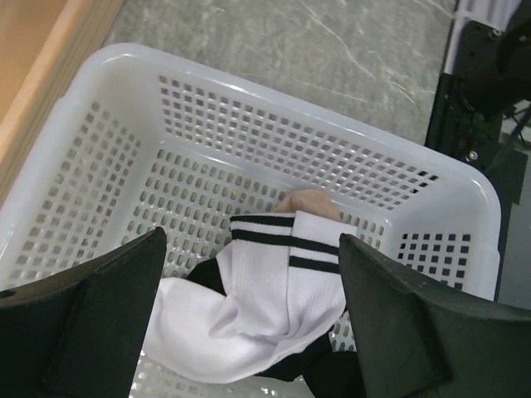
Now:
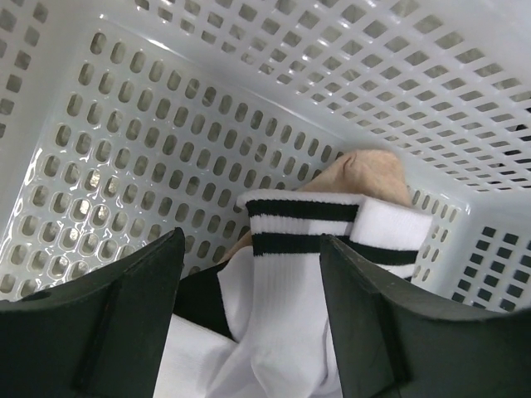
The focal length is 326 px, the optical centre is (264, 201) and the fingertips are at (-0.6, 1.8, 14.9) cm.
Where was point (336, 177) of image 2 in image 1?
[286, 206]
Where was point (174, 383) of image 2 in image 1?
[194, 322]
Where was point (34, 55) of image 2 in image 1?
[134, 160]
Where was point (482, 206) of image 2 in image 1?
[397, 221]
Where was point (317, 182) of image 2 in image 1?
[275, 209]
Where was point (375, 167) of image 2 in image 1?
[309, 199]
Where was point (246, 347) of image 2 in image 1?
[231, 297]
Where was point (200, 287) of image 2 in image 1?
[208, 266]
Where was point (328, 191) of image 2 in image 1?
[279, 212]
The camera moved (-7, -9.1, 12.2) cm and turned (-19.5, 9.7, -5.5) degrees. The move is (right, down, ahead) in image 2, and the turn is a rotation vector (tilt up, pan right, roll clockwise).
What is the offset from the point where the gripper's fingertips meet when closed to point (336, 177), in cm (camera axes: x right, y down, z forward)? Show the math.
In image 1: (286, 206)
Lens distortion: small
Without the rotation = (286, 206) rotated by (19.5, -9.7, 5.5) degrees = (235, 90)
Parallax in x = 235 - 336 = -101 px
Pixels from centre = 235 - 264 = -29 px
Depth = (focal length × move right - pixels from centre × move ahead) / parallax = (326 × (-7) - (-29) × 12.2) / (-101) = (-2282 - (-353.8)) / (-101) = -1928.2 / (-101) = 19.1 cm
Right of the camera = (x - centre x) × depth / focal length = (336 - 264) × 19.1 / 326 = 4.2 cm
Down from the camera = (y - centre y) × depth / focal length = (177 - 201) × 19.1 / 326 = -1.4 cm
Offset = (right, down, depth) - fingertips = (4.2, -1.4, 19.1) - (-0.6, 1.8, 14.9) = (4.8, -3.2, 4.2) cm
Would the fingertips close on that exact spot? no
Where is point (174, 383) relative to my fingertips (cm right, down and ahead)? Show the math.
In image 1: (194, 322)
Lens distortion: small
Without the rotation = (194, 322) rotated by (19.5, -9.7, 5.5) degrees = (133, 199)
Parallax in y = 199 - 383 = -184 px
Pixels from centre = 199 - 201 = -2 px
Depth = (focal length × move down - pixels from centre × move ahead) / parallax = (326 × (-9.1) - (-2) × 12.2) / (-184) = (-2966.6 - (-24.4)) / (-184) = -2942.2 / (-184) = 16.0 cm
Right of the camera ≈ -4.5 cm
Down from the camera ≈ 9.1 cm
Offset = (right, down, depth) - fingertips = (-4.5, 9.1, 16.0) - (-0.6, 1.8, 14.9) = (-3.9, 7.3, 1.1) cm
Would the fingertips close on that exact spot? no
